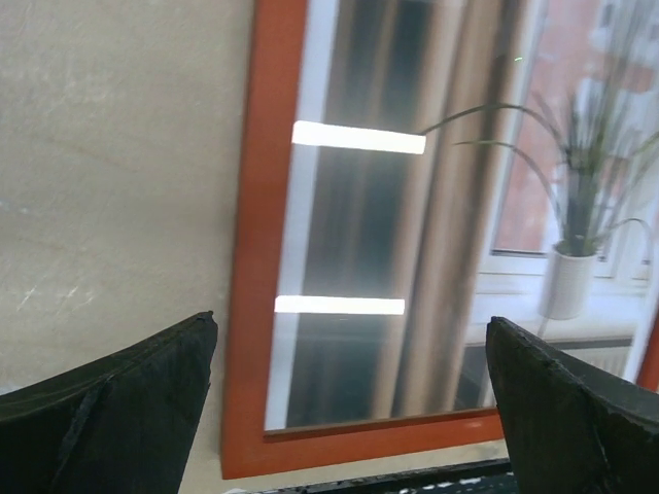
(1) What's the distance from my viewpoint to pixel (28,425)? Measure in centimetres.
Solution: Approx. 7.0 centimetres
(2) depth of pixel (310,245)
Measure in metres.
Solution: Approx. 0.231 metres
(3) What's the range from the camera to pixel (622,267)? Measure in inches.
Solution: Approx. 11.8 inches
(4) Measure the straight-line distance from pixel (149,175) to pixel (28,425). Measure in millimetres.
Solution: Approx. 151 millimetres
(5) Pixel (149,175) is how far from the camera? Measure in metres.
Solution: Approx. 0.205 metres
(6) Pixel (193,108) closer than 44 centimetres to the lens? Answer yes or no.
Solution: Yes
